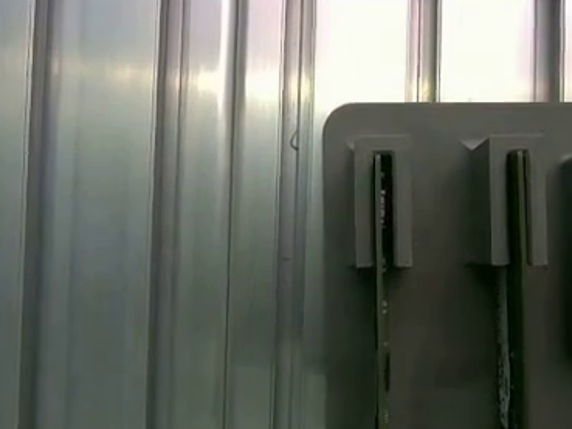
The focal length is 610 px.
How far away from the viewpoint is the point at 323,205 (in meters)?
0.187

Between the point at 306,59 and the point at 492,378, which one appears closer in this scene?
the point at 492,378

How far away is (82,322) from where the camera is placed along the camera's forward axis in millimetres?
196

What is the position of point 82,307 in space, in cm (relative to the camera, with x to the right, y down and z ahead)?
(-6.2, 2.9, 19.6)

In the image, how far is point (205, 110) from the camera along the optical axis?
197 mm

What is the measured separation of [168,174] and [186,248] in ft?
0.080

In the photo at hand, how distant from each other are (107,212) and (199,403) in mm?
66

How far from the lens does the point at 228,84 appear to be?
197mm

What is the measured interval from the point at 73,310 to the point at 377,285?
9.8 centimetres

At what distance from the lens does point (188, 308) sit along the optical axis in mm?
193

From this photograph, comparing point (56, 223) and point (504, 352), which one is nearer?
point (504, 352)

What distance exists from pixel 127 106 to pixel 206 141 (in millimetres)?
27

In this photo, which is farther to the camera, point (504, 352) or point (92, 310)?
point (92, 310)

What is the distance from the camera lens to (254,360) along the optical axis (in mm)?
191

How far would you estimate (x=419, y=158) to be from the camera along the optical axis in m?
0.183

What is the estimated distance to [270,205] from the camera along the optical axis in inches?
7.61

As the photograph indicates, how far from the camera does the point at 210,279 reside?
19.4 cm

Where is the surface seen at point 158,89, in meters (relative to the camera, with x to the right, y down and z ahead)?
(-0.040, -0.040, 0.200)

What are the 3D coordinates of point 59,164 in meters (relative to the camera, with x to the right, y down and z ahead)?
(-0.070, -0.015, 0.200)

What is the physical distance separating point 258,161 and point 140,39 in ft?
0.177

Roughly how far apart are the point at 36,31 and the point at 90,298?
0.283 ft
